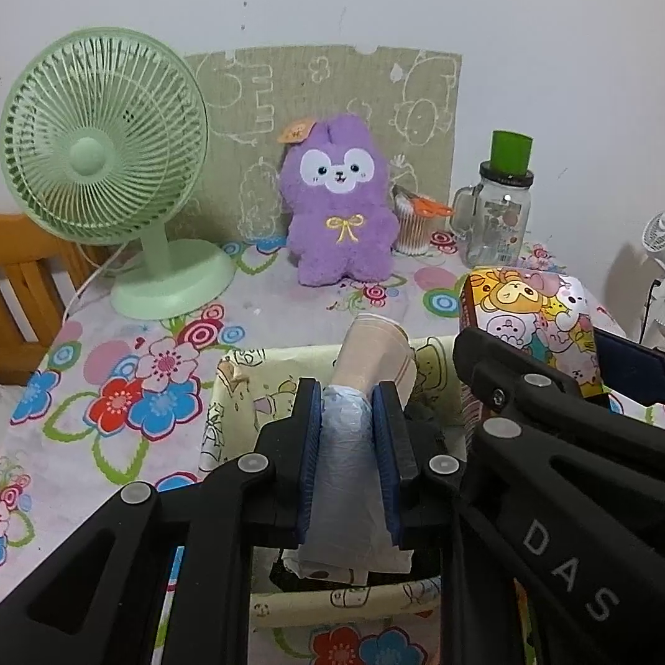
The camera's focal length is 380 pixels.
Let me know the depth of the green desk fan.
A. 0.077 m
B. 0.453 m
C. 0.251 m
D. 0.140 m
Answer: C.
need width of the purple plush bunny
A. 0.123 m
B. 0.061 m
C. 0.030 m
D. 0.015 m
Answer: A.
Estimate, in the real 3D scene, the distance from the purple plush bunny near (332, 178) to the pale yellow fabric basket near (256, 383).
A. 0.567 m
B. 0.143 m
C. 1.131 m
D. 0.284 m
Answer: D.
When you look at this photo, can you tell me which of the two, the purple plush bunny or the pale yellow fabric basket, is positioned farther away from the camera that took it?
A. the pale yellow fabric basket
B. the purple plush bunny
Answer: B.
